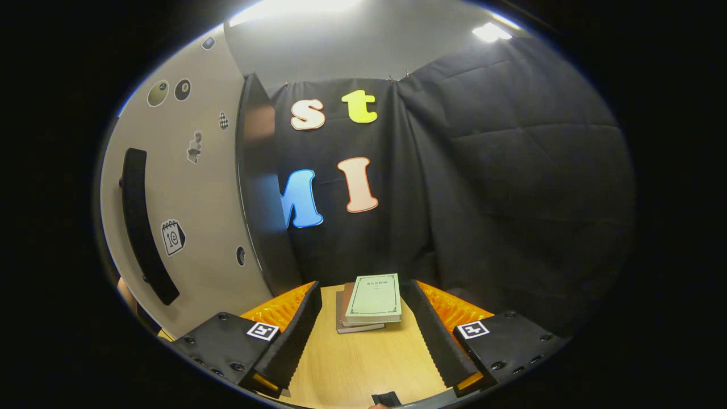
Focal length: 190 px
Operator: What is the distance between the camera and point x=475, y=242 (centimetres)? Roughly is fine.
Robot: 66 centimetres or so.
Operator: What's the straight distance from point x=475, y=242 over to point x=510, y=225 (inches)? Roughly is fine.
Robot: That's roughly 7 inches.
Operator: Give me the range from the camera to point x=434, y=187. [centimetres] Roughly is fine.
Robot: That's 76 centimetres.
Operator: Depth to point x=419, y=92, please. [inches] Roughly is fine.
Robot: Estimated at 29 inches.
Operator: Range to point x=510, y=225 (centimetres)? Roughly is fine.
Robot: 52 centimetres.
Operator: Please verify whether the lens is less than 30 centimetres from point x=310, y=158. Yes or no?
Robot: no
